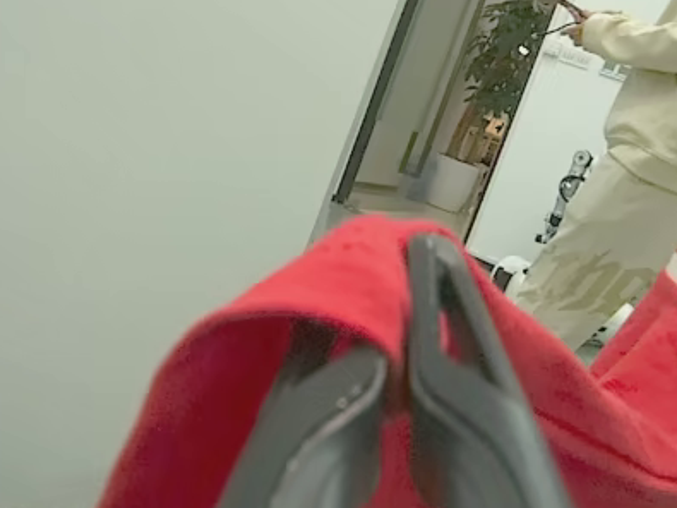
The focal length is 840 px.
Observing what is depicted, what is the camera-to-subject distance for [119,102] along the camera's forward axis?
949 millimetres

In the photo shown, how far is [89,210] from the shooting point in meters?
0.979

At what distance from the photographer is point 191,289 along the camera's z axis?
119.4 cm

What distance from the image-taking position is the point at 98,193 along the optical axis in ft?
3.205

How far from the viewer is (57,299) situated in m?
0.989

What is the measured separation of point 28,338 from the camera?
978 millimetres

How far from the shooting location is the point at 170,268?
44.88 inches

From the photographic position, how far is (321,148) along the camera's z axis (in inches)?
52.00

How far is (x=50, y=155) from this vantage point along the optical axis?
900mm
